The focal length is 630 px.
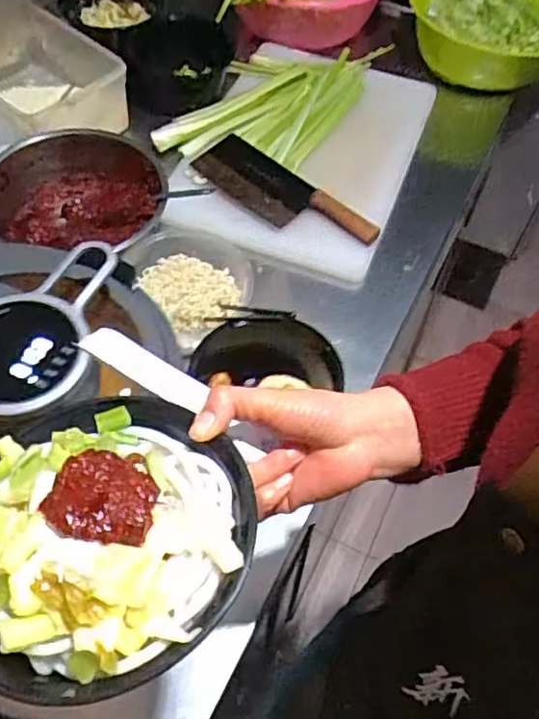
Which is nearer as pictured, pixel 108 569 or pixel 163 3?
pixel 108 569

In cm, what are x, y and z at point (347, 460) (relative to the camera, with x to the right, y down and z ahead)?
(5.0, 6.5, 40.0)

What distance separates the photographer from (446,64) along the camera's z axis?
115.4 cm

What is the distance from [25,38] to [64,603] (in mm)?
1138

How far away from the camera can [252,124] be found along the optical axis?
1.052 metres

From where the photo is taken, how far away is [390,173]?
118.3 cm

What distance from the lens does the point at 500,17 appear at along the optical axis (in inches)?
44.36

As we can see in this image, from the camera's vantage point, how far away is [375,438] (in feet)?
1.326

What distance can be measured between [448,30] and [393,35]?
0.399 ft

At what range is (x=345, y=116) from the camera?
109.5 cm

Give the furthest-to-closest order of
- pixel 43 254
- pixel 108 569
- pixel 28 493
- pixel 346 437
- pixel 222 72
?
pixel 222 72, pixel 43 254, pixel 346 437, pixel 28 493, pixel 108 569

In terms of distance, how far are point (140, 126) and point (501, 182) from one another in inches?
30.04

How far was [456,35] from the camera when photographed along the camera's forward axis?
3.736 feet

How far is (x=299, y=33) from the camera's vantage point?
45.29 inches

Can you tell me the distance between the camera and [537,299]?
2.269 metres

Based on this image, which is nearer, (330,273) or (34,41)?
(330,273)

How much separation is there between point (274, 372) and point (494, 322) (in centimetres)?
158.6

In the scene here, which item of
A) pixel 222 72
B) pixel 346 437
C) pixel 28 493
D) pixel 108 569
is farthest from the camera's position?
pixel 222 72

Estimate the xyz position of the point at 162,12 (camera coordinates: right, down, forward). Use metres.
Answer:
(-0.183, -0.592, 1.118)

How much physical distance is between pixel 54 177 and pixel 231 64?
1.331 feet

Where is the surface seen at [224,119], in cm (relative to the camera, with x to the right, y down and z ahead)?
(-7.2, -38.8, 104.8)

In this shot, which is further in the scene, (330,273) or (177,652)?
(330,273)

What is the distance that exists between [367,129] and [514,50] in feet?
0.932
